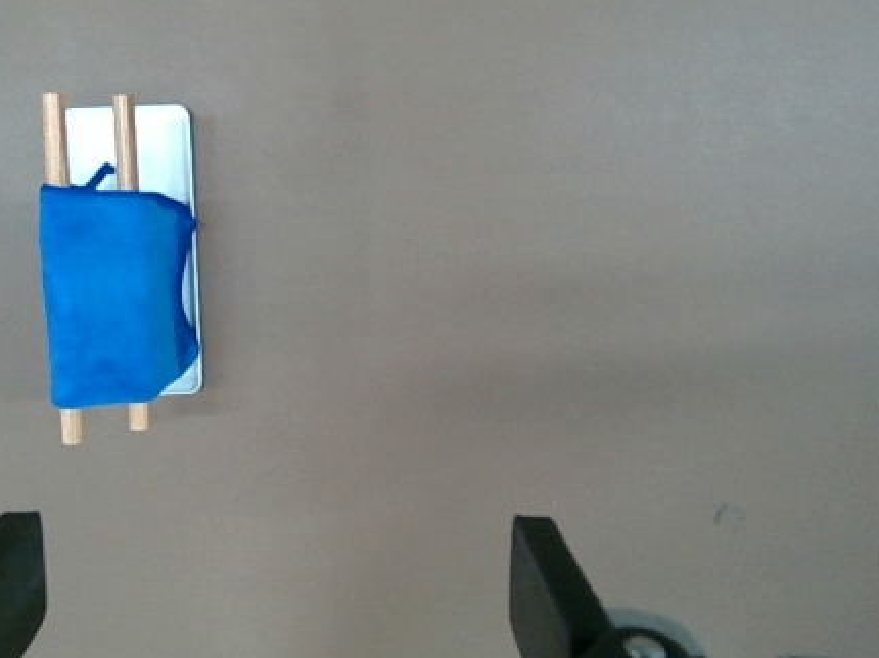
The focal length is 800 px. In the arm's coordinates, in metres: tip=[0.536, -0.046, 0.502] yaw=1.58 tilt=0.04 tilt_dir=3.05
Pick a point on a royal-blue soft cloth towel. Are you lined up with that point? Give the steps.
Royal-blue soft cloth towel: at (113, 246)
Going straight down, the gripper lands at: (314, 309)
Error right in the picture ≈ -0.135 m
Error up in the picture ≈ 0.059 m
Picture right, in the arm's axes = (cos(yaw), sin(yaw)) = (cos(1.58), sin(1.58)) = (-0.009, 1.000)
Picture up, in the arm's axes = (-sin(yaw), cos(yaw)) = (-1.000, -0.009)
Move = error right × picture right + error up × picture up = -0.135 × (-0.009, 1.000) + 0.059 × (-1.000, -0.009) = (-0.058, -0.136) m
New position = tip + move = (0.536, -0.046) + (-0.058, -0.136) = (0.478, -0.182) m
Distance to move = √((-0.058)² + (-0.136)²) = 0.148 m
Lined up (within 0.02 m)? 0.148 ≥ 0.02, so no
